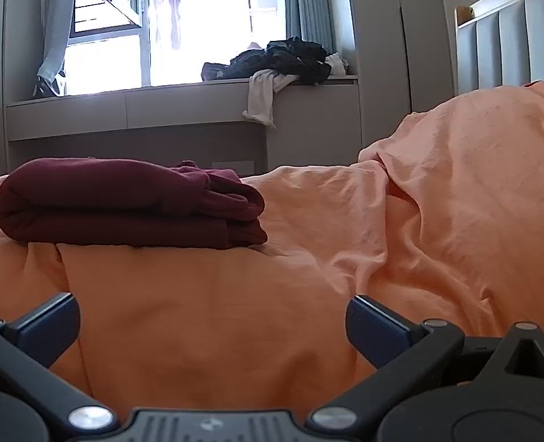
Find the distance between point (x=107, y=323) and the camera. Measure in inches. The depth is 9.6 inches.
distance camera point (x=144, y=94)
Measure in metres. Approximately 1.867 metres.
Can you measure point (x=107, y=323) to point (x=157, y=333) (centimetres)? Somewhere around 3.3 centimetres.
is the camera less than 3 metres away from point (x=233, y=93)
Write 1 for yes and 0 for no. 1
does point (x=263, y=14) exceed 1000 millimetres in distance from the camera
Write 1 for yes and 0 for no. 1
